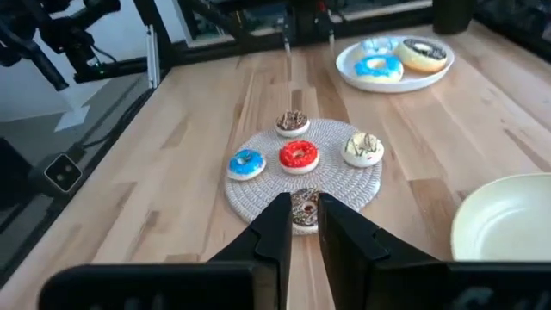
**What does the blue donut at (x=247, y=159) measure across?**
Approx. 4.2 cm

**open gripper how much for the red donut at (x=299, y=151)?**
Approx. 4.6 cm

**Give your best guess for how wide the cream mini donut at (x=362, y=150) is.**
Approx. 4.6 cm

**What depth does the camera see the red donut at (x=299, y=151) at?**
Approx. 34.5 cm

